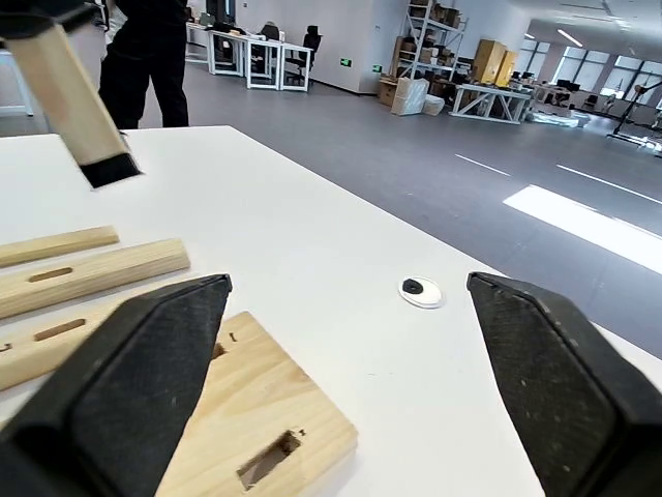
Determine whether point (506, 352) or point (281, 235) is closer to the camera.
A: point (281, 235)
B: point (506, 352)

B

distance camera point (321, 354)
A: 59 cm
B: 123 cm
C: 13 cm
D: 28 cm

D

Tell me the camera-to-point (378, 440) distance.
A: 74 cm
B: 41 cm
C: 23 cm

C

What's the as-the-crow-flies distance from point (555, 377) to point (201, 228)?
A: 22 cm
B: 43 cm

B

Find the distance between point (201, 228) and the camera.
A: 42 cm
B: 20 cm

A

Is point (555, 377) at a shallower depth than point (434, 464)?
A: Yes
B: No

A

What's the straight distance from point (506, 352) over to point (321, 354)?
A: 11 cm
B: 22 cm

B

